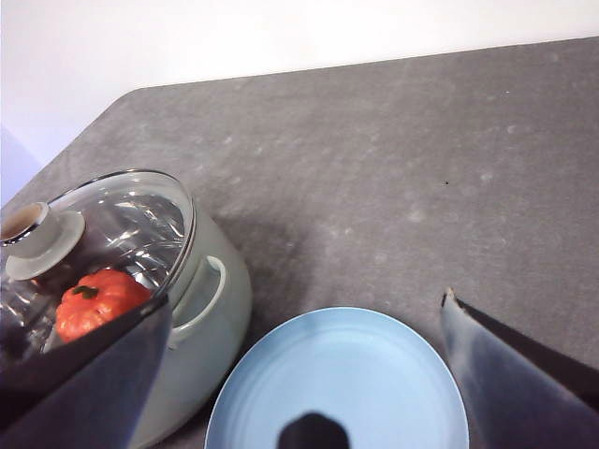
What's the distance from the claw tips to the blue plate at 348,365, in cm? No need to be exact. It's 25 cm.
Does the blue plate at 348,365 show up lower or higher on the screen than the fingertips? The blue plate at 348,365 is lower in the camera image.
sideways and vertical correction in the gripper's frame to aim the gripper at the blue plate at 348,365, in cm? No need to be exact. The gripper should go 4 cm to the right and 17 cm down.
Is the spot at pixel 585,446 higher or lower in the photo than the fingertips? The spot at pixel 585,446 is lower in the photo.
